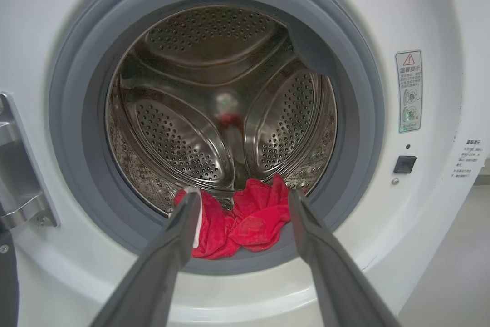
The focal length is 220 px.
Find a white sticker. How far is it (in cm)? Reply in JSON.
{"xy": [409, 64], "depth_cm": 20.5}
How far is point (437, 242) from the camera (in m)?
0.300
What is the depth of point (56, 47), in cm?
16.8
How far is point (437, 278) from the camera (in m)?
0.691
